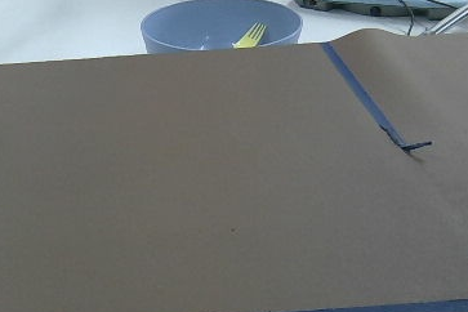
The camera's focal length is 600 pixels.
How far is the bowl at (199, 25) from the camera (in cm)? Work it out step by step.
Real span ≈ 19.7 cm
Opposite edges: (141, 28), (300, 18)
Span in the image = √((300 − 141)² + (28 − 18)²) = 159 px
Distance = focal length × real span ÷ span in the image = 600 × 19.7 ÷ 159 = 74.3 cm
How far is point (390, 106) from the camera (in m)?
0.52
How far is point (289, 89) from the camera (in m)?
0.56
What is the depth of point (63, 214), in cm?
41.8
